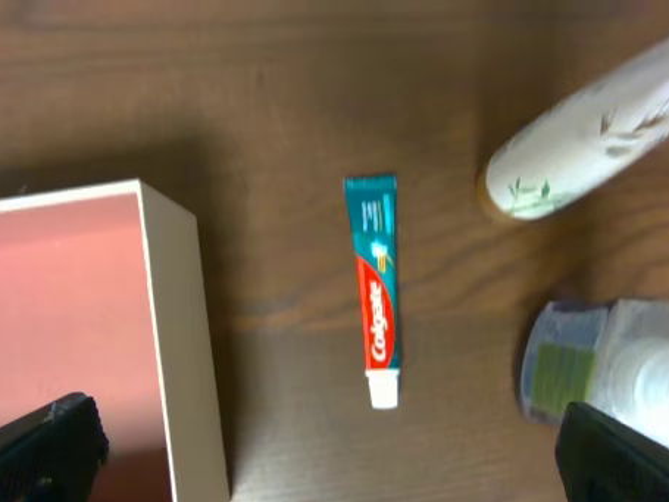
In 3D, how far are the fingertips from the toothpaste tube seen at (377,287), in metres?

0.206

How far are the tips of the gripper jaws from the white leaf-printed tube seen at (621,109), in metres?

0.145

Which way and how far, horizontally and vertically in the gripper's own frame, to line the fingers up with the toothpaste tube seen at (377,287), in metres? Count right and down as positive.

[0.033, 0.066]

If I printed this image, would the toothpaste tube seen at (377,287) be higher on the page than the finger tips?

yes

